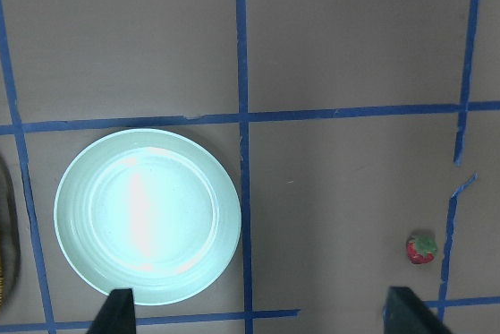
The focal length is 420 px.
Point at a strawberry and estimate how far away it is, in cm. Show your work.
Position in the image: (421, 247)
Opposite edges: (407, 249), (436, 249)
Span in the image = 436 - 407 = 29 px
Actual span ≈ 3.2 cm
Distance from the camera = focal length · actual span / span in the image = 420 · 3.2 / 29 = 46.3 cm
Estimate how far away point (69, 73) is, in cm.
42.8
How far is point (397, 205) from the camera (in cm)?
47.9
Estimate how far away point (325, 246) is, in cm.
48.9
